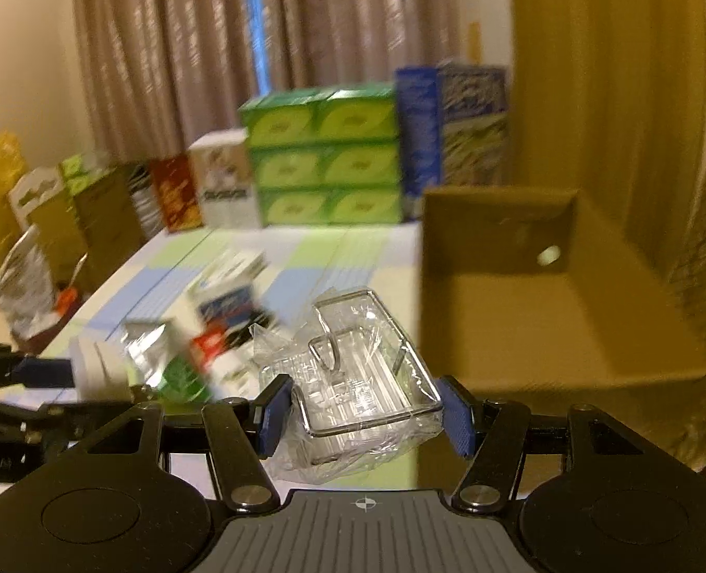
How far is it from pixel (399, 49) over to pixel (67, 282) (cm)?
146.2 cm

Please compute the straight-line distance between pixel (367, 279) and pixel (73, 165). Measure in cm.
138.7 cm

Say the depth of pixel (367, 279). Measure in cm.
54.4 cm

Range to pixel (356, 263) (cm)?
58.6 cm

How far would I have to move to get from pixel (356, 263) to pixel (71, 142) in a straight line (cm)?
192.2 cm

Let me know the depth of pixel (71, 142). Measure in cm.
156.1 cm

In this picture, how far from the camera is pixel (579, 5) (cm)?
50.1 cm

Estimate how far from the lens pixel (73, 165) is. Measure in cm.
120.2 cm

